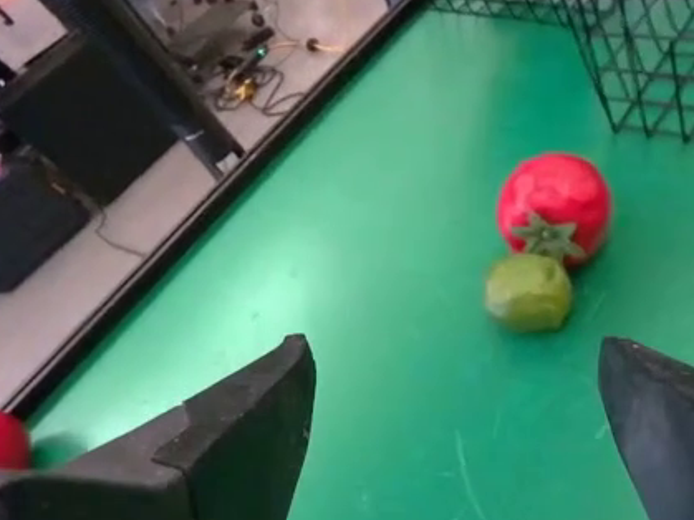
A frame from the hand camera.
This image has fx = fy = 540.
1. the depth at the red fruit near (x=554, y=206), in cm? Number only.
28.7
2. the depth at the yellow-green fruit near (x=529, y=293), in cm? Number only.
28.7
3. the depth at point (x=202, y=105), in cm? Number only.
189.1
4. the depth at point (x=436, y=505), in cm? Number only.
28.0
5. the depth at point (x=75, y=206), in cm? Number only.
280.0
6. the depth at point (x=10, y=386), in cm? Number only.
227.9
